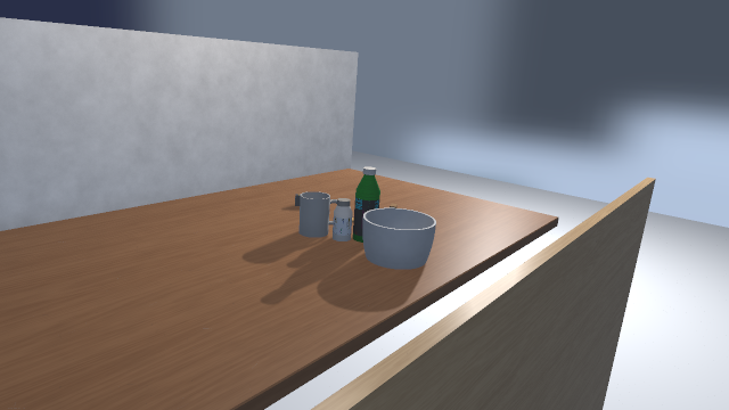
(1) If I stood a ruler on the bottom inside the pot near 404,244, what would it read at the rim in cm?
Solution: 8.5 cm
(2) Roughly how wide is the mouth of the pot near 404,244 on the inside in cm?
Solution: 14.7 cm
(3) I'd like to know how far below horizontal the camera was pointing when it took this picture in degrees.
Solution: 16 deg
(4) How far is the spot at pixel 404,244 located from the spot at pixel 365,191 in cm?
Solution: 19.0 cm
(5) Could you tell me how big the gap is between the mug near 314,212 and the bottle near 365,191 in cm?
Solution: 4.2 cm
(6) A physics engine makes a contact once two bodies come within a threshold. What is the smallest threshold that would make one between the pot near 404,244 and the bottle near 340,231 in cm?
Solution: 5.9 cm
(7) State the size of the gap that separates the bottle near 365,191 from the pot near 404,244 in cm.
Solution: 2.2 cm
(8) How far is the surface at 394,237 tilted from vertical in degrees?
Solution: 2 deg
